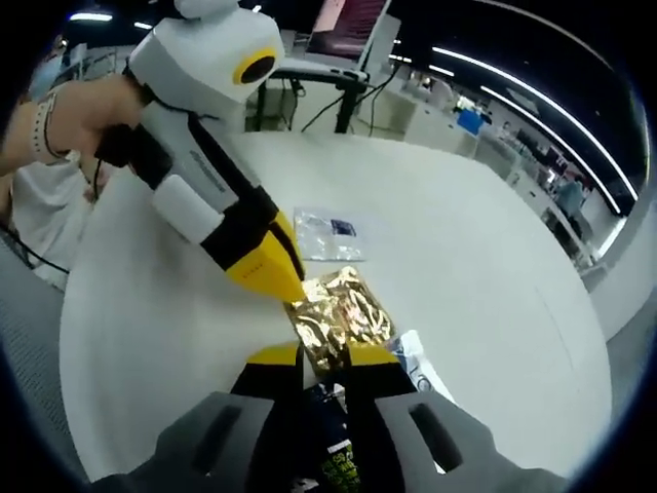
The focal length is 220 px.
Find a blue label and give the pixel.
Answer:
[343, 228]

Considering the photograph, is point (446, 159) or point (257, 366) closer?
point (257, 366)

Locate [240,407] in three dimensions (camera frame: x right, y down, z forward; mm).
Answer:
(-27, 52, 53)

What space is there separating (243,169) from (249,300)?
0.087m

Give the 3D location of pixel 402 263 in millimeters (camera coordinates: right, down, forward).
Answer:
(71, 14, 191)

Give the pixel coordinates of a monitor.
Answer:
(344, 26)

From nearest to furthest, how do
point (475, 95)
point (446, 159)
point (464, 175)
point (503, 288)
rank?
point (503, 288) → point (464, 175) → point (446, 159) → point (475, 95)

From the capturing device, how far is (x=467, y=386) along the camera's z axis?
0.385ft

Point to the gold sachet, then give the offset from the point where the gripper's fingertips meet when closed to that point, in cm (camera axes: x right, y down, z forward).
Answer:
(339,313), offset (-0.2, -1.0, 1.6)

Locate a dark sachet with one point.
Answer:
[334, 437]

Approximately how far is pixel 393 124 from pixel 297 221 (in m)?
3.517

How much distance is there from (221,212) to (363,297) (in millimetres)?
115

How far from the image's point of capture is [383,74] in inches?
100.22

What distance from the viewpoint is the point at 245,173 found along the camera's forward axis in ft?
0.427

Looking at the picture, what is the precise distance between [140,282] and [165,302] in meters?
0.032

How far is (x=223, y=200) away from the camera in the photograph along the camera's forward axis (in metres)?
0.087

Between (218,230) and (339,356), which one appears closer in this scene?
(218,230)

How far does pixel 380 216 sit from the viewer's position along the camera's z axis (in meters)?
0.231

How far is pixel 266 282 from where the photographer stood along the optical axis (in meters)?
0.106

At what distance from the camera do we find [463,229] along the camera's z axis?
261 mm

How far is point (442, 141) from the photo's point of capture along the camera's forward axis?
77.67 inches
